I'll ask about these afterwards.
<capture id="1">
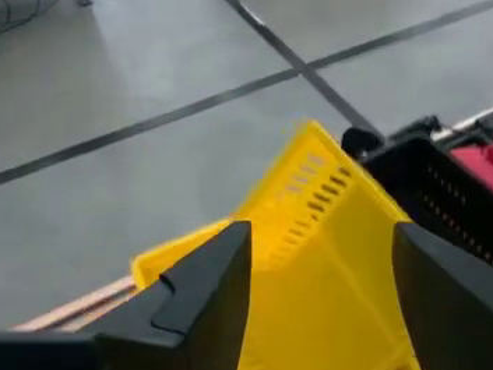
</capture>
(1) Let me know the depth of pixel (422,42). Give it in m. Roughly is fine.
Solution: Roughly 2.1 meters
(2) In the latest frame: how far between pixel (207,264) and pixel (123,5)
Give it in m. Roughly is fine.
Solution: Roughly 2.9 meters
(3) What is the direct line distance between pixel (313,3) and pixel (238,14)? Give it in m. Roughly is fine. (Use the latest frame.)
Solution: Roughly 0.4 meters
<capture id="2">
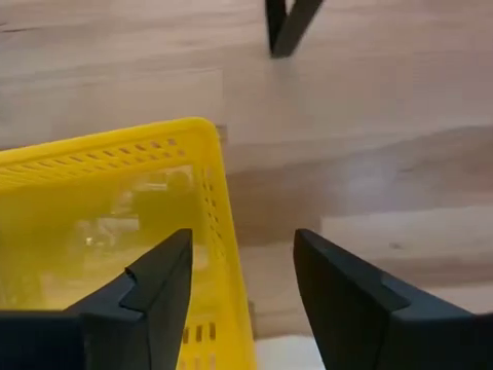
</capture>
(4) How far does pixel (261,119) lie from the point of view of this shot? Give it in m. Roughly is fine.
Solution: Roughly 0.2 meters
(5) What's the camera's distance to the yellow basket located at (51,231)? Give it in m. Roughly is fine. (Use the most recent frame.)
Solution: Roughly 0.2 meters
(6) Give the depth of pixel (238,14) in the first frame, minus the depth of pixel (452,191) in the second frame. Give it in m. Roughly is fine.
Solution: 2.3 meters
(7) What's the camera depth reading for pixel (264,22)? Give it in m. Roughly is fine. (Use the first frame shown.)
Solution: Roughly 2.4 meters
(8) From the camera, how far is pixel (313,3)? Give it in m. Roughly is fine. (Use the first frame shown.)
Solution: Roughly 2.5 meters
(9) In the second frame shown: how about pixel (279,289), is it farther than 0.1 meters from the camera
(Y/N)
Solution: Y
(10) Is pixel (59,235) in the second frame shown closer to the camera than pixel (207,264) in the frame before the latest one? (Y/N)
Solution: N
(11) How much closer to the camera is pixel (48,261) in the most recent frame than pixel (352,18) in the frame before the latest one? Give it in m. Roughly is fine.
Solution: 2.2 meters
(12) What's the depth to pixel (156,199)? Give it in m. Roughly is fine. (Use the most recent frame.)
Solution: Roughly 0.2 meters
